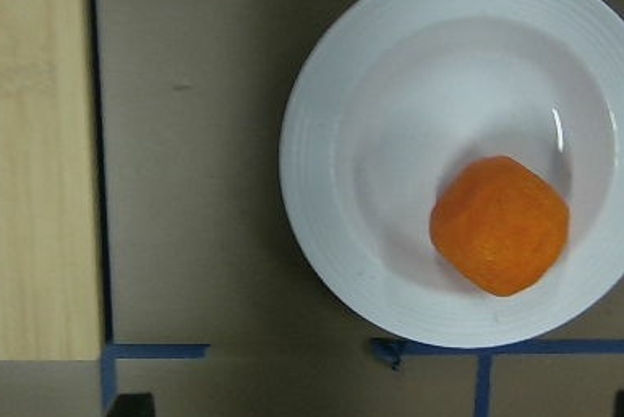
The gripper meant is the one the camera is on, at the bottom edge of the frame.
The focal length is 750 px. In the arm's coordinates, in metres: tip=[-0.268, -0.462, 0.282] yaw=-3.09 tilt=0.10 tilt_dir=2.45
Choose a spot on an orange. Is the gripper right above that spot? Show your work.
Orange: pixel (500, 221)
Going straight down, the gripper lands at: (307, 159)
Gap right in the picture ≈ 0.100 m
Gap up in the picture ≈ -0.030 m
Picture right, in the arm's axes = (cos(yaw), sin(yaw)) = (cos(-3.09), sin(-3.09)) = (-0.999, -0.052)
Picture up, in the arm's axes = (-sin(yaw), cos(yaw)) = (0.052, -0.999)
Move = gap right × picture right + gap up × picture up = 0.100 × (-0.999, -0.052) + (-0.030) × (0.052, -0.999) = (-0.101, 0.025) m
Target = tip + move = (-0.268, -0.462) + (-0.101, 0.025) = (-0.369, -0.437) m
Distance to move = √((-0.101)² + 0.025²) = 0.104 m
Lined up (within 0.02 m)? 0.104 ≥ 0.02, so no
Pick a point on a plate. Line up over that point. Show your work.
Plate: pixel (470, 59)
Going straight down, the gripper lands at: (307, 159)
Gap right in the picture ≈ 0.098 m
Gap up in the picture ≈ 0.052 m
Picture right, in the arm's axes = (cos(yaw), sin(yaw)) = (cos(-3.09), sin(-3.09)) = (-0.999, -0.052)
Picture up, in the arm's axes = (-sin(yaw), cos(yaw)) = (0.052, -0.999)
Move = gap right × picture right + gap up × picture up = 0.098 × (-0.999, -0.052) + 0.052 × (0.052, -0.999) = (-0.095, -0.057) m
Target = tip + move = (-0.268, -0.462) + (-0.095, -0.057) = (-0.363, -0.519) m
Distance to move = √((-0.095)² + (-0.057)²) = 0.111 m
Lined up to begin with (within 0.02 m)? 0.111 ≥ 0.02, so no
